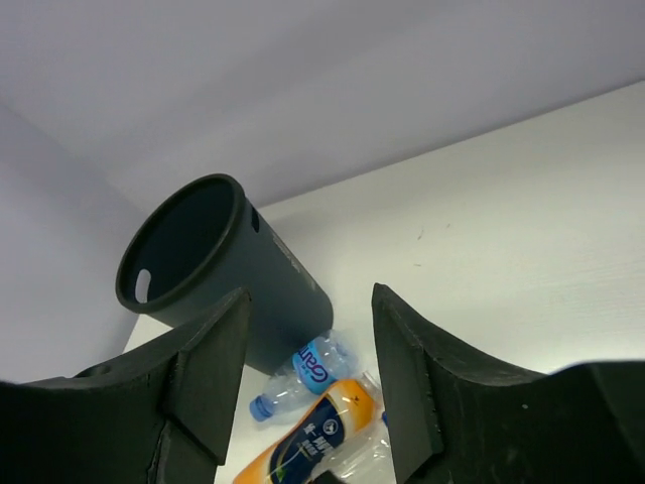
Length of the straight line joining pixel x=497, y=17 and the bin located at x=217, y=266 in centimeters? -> around 49.6 cm
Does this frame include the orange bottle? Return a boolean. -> true
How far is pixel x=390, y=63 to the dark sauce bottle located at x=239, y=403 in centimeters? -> I can't tell, because I don't see any dark sauce bottle.
